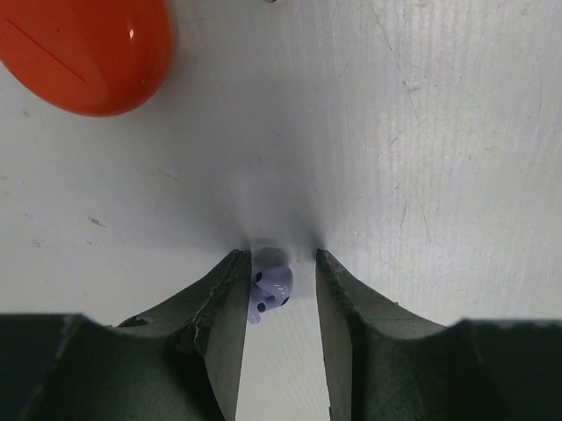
Which of the point at column 32, row 86 and the point at column 157, row 361 is the camera farther from?
Answer: the point at column 32, row 86
Tell me if the point at column 317, row 117 is nearer to the camera than 30 cm.
Answer: yep
What's the spatial distance between the point at column 32, row 86 and the point at column 317, row 117?
Answer: 8.5 cm
So how far away from us is the point at column 292, row 94 in this picture?
Answer: 11.2 cm
How far is the point at column 87, row 38 from where the picture was taken?
Answer: 8.8 cm
